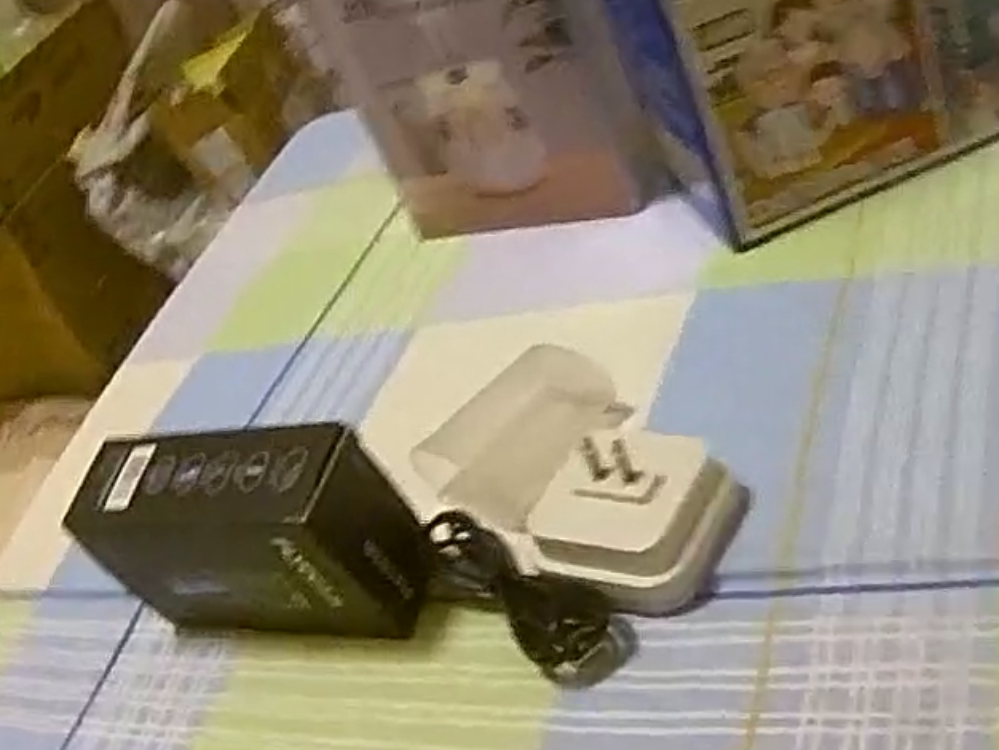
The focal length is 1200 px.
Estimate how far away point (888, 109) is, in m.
0.53
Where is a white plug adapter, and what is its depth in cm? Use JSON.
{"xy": [640, 513], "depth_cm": 40.9}
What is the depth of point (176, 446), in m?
0.43
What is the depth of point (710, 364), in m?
0.50
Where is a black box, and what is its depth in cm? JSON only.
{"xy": [278, 527], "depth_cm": 39.4}
